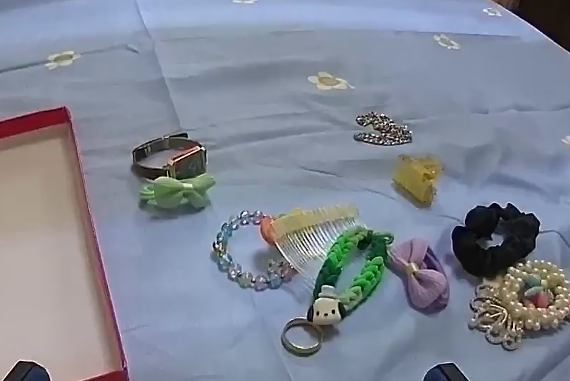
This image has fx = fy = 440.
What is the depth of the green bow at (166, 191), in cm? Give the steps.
Physical size: about 4.9 cm
Opposite edges: (140, 191), (207, 191)
Apparent size = 207 - 140 = 67 px
Depth = focal length * physical size / apparent size = 440 * 4.9 / 67 = 32.2 cm
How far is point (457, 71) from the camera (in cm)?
54.2
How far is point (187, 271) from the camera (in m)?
0.28
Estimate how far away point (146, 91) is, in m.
0.44
